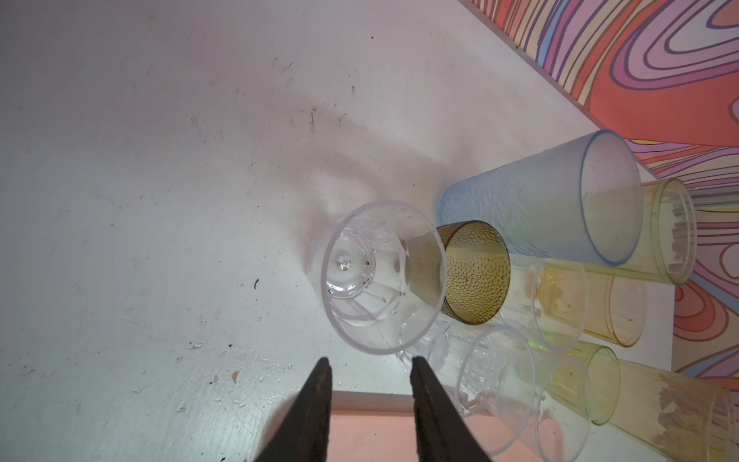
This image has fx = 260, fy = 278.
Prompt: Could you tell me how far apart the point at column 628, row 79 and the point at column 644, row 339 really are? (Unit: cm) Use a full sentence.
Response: distance from the point at column 628, row 79 to the point at column 644, row 339 is roughly 43.1 cm

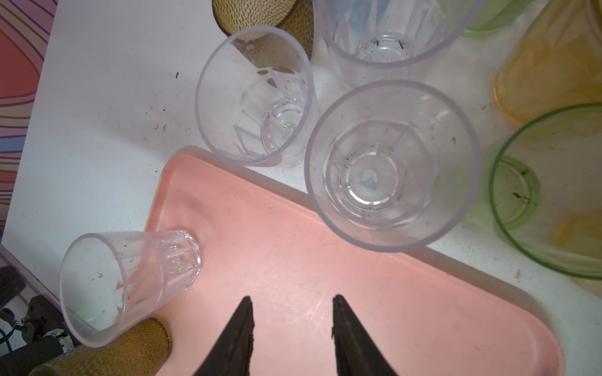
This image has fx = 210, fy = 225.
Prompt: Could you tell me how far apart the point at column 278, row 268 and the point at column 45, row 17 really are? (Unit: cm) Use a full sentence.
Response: distance from the point at column 278, row 268 to the point at column 45, row 17 is roughly 59.7 cm

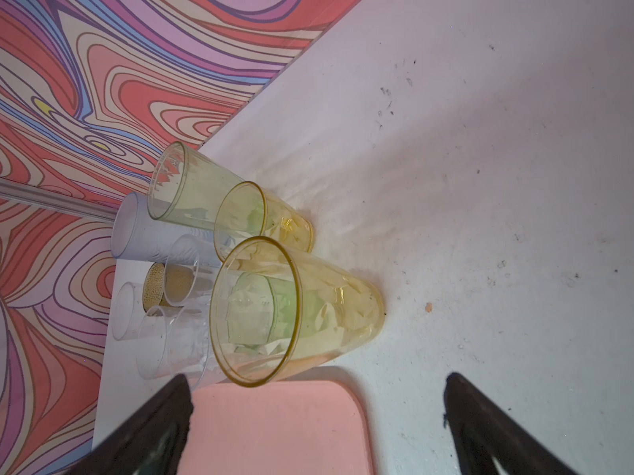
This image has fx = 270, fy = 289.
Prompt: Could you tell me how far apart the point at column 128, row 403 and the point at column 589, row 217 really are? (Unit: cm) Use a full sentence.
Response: distance from the point at column 128, row 403 to the point at column 589, row 217 is roughly 73.0 cm

